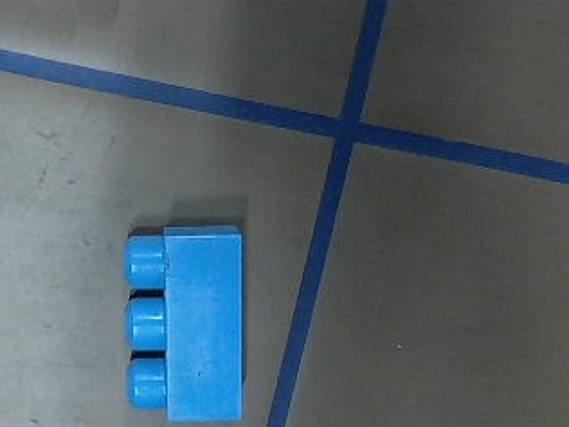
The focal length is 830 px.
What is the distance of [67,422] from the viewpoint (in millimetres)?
430

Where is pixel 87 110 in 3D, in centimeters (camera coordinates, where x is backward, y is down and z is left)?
(-41.1, -5.1, 9.7)

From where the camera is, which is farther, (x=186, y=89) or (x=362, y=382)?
(x=362, y=382)

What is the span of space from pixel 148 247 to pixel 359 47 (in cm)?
14.4

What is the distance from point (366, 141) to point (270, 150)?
4.9 centimetres

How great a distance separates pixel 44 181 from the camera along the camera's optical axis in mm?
412

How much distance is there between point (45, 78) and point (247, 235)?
128 mm

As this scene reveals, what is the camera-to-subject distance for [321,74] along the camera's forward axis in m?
0.429

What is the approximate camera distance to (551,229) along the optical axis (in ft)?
1.512

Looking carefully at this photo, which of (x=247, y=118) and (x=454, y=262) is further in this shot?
(x=454, y=262)

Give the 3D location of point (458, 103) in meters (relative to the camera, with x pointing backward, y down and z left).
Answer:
(-0.443, -0.054, -0.086)

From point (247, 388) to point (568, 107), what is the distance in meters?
0.218

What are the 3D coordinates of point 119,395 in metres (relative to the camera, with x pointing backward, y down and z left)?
(-0.433, 0.097, 0.087)

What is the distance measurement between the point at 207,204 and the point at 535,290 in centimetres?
18.2

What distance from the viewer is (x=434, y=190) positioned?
44.7 cm

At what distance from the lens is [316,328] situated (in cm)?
44.7

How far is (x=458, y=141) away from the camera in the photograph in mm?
446

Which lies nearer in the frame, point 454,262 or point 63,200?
point 63,200

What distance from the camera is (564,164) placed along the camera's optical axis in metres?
0.457

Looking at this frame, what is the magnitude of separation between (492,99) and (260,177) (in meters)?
0.123

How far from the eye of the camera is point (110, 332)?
428 mm
